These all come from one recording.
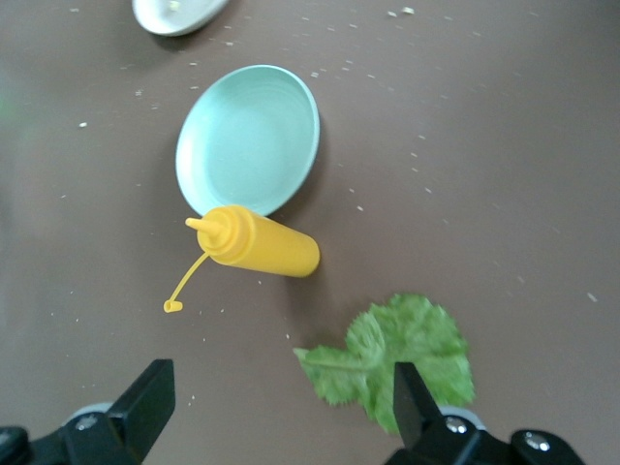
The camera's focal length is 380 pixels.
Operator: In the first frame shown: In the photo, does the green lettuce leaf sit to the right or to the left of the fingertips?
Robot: right
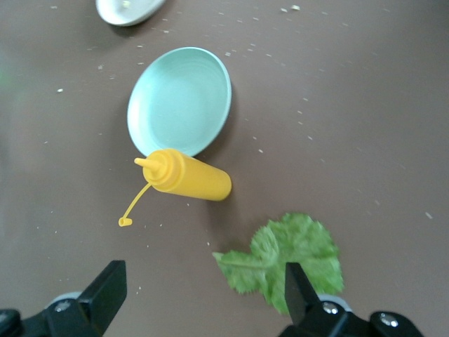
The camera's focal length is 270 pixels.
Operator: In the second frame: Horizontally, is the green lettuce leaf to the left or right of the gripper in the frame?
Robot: right
